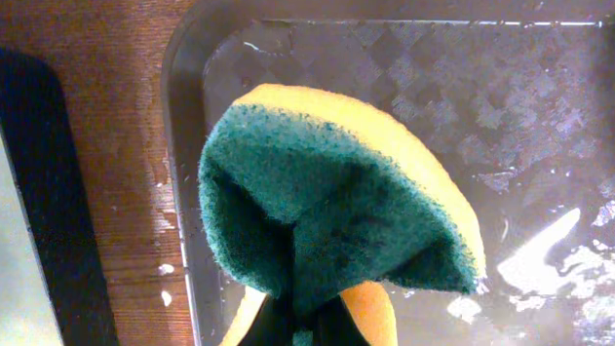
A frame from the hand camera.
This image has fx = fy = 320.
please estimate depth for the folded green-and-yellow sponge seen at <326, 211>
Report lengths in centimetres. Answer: approx. 7.3 centimetres
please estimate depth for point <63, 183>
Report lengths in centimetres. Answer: approx. 15.2 centimetres
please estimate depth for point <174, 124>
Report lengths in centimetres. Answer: approx. 15.6 centimetres
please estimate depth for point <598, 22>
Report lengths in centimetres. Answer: approx. 13.5 centimetres
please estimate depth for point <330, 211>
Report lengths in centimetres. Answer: approx. 7.2 centimetres
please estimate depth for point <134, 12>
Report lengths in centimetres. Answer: approx. 14.3 centimetres
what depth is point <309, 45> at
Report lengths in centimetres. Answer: approx. 14.3 centimetres
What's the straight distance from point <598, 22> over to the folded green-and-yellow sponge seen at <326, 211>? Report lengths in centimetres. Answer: approx. 15.4 centimetres
